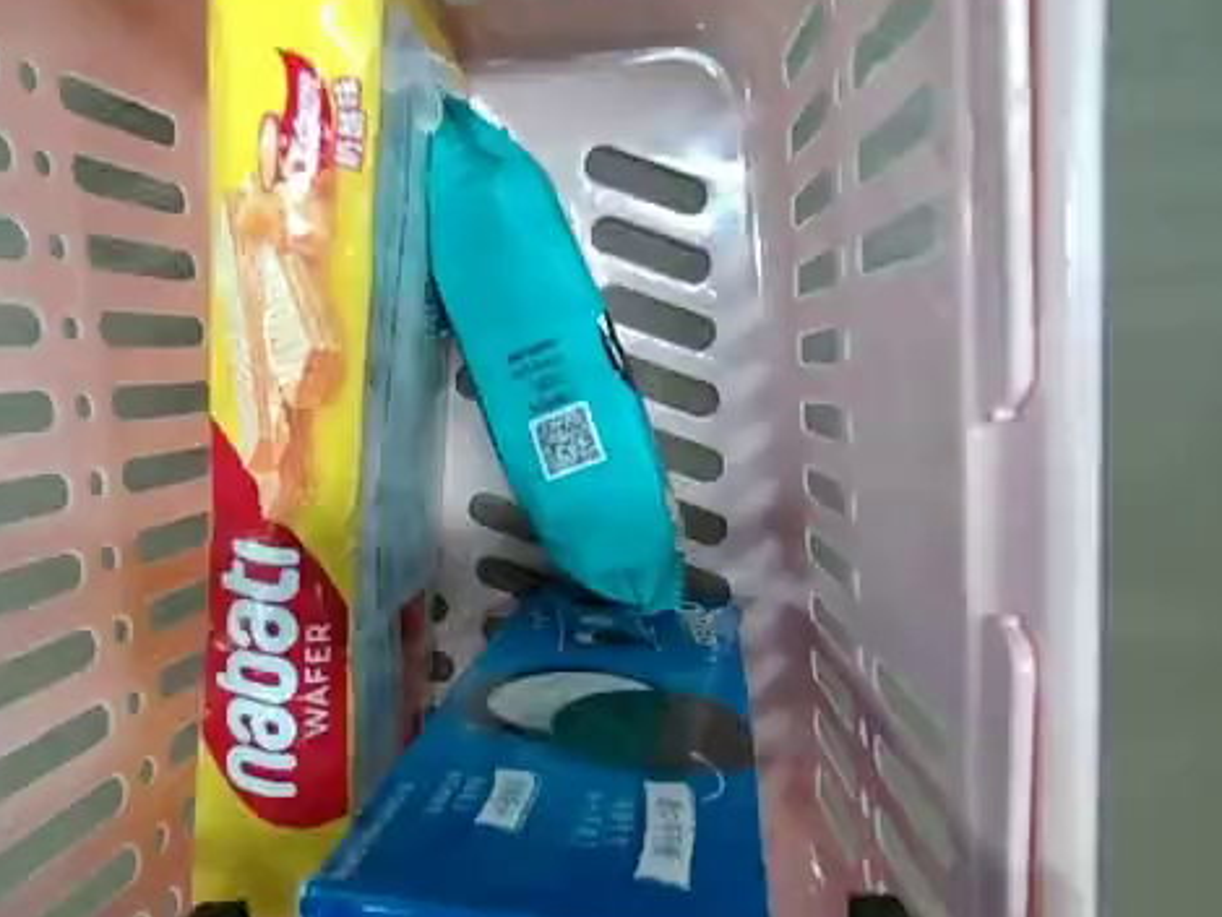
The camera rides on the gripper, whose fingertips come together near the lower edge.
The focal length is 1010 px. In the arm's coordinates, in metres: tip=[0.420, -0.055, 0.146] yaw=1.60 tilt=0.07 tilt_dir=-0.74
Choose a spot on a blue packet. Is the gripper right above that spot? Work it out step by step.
Blue packet: at (545, 884)
Where the gripper would land: (560, 904)
Gap right in the image ≈ 0.001 m
Gap up in the image ≈ 0.016 m
Image right, in the arm's axes = (cos(yaw), sin(yaw)) = (cos(1.60), sin(1.60)) = (-0.029, 1.000)
Image up, in the arm's axes = (-sin(yaw), cos(yaw)) = (-1.000, -0.029)
Move = gap right × image right + gap up × image up = 0.001 × (-0.029, 1.000) + 0.016 × (-1.000, -0.029) = (-0.016, 0.001) m
Target = tip + move = (0.420, -0.055) + (-0.016, 0.001) = (0.404, -0.054) m
Distance to move = √((-0.016)² + 0.001²) = 0.016 m
Lined up (within 0.02 m)? 0.016 < 0.02, so yes
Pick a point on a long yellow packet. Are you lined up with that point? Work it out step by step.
Long yellow packet: at (290, 394)
Where the gripper would land: (560, 904)
Gap right in the image ≈ -0.055 m
Gap up in the image ≈ 0.078 m
Image right, in the arm's axes = (cos(yaw), sin(yaw)) = (cos(1.60), sin(1.60)) = (-0.029, 1.000)
Image up, in the arm's axes = (-sin(yaw), cos(yaw)) = (-1.000, -0.029)
Move = gap right × image right + gap up × image up = -0.055 × (-0.029, 1.000) + 0.078 × (-1.000, -0.029) = (-0.076, -0.057) m
Target = tip + move = (0.420, -0.055) + (-0.076, -0.057) = (0.344, -0.112) m
Distance to move = √((-0.076)² + (-0.057)²) = 0.095 m
Lined up (within 0.02 m)? 0.095 ≥ 0.02, so no
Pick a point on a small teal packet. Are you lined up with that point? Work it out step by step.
Small teal packet: at (545, 415)
Where the gripper would land: (560, 904)
Gap right in the image ≈ -0.012 m
Gap up in the image ≈ 0.071 m
Image right, in the arm's axes = (cos(yaw), sin(yaw)) = (cos(1.60), sin(1.60)) = (-0.029, 1.000)
Image up, in the arm's axes = (-sin(yaw), cos(yaw)) = (-1.000, -0.029)
Move = gap right × image right + gap up × image up = -0.012 × (-0.029, 1.000) + 0.071 × (-1.000, -0.029) = (-0.071, -0.014) m
Target = tip + move = (0.420, -0.055) + (-0.071, -0.014) = (0.349, -0.069) m
Distance to move = √((-0.071)² + (-0.014)²) = 0.072 m
Lined up (within 0.02 m)? 0.072 ≥ 0.02, so no
